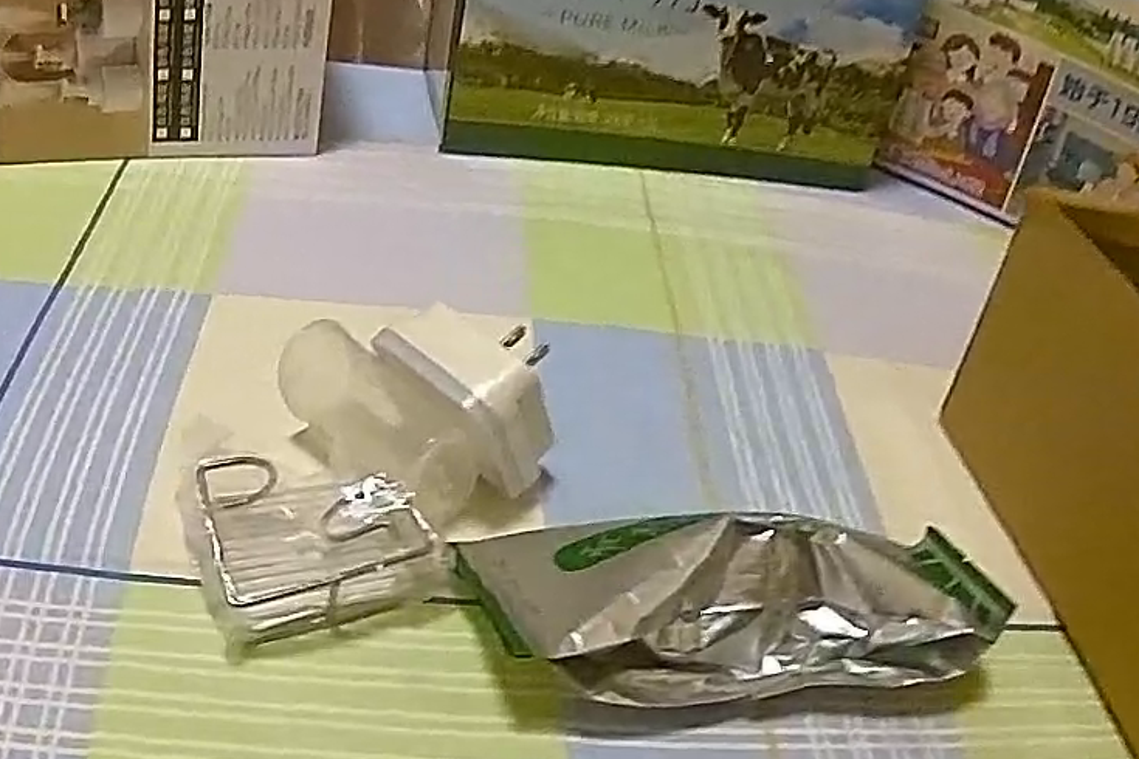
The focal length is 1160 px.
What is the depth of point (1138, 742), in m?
0.369
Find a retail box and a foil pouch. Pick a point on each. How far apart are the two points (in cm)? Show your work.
Retail box: pixel (151, 6), depth ≈ 52.5 cm
Foil pouch: pixel (693, 607), depth ≈ 36.0 cm
Gap across the image ≈ 36.4 cm
Depth gap = 52.5 - 36.0 = 16.5 cm
Straight-line distance = √(gap across the image² + depth gap²) = √(36.4² + 16.5²) = 40.0 cm
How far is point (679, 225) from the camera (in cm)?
60.5
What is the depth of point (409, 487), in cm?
38.9
